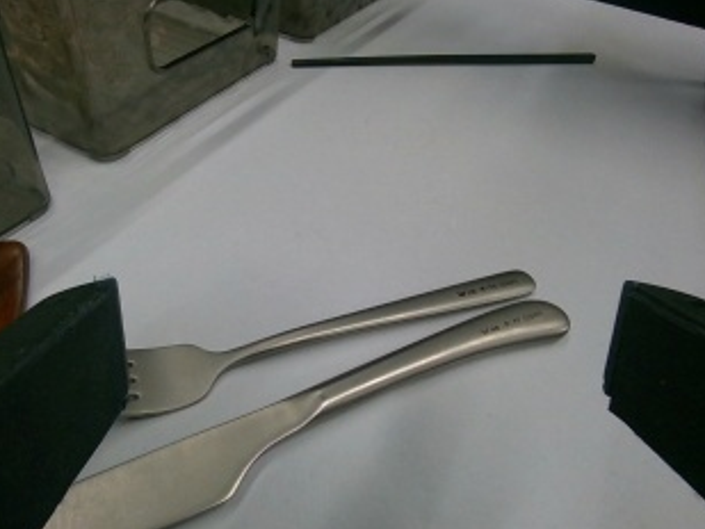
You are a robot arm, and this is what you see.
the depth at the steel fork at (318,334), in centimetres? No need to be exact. ~17 centimetres
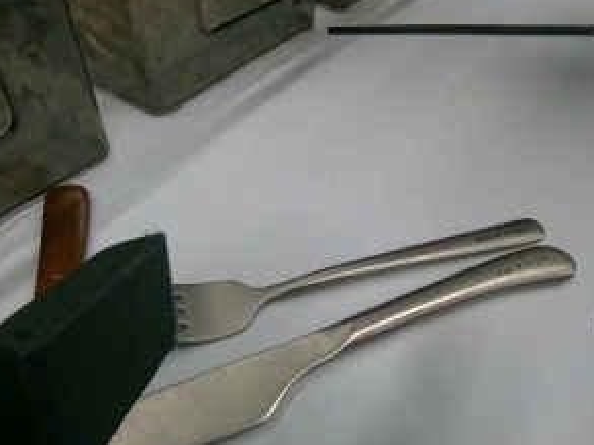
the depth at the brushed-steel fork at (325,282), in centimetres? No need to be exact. ~17 centimetres
